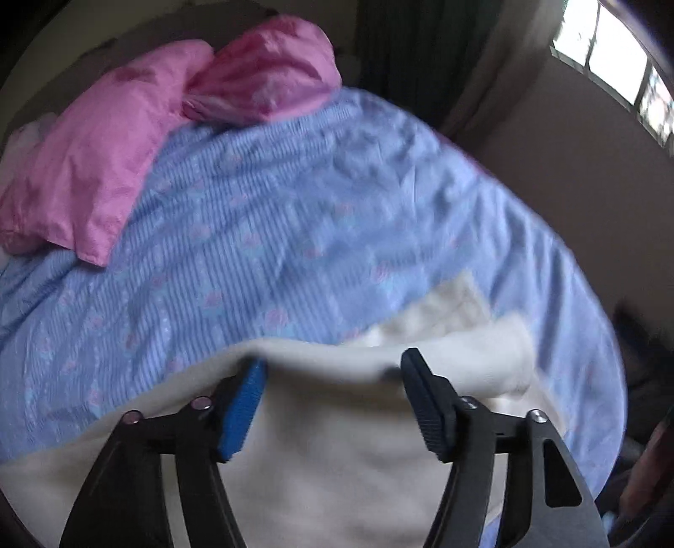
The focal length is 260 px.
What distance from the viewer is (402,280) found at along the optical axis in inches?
9.50

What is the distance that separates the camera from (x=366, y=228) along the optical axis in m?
0.26

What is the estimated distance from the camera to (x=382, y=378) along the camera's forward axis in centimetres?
12.3

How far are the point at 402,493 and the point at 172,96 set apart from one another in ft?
1.87

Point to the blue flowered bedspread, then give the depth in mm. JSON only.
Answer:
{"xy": [261, 236], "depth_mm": 250}

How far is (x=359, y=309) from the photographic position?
22.4cm

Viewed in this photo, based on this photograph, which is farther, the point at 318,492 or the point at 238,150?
the point at 238,150

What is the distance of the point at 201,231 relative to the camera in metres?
0.25

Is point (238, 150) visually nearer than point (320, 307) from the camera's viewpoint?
No

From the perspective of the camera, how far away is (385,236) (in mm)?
261

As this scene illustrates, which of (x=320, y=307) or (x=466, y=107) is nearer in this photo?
(x=320, y=307)

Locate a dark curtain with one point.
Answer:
(400, 55)

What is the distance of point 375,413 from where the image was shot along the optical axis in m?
0.17

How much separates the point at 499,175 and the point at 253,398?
52.40 inches

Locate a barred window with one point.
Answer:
(611, 63)

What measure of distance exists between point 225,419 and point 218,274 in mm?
187

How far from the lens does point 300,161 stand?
322mm

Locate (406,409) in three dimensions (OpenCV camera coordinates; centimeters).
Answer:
(5.5, 9.3, 17.3)

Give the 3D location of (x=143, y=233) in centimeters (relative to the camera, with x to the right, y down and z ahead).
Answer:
(-22.5, -6.2, 24.2)
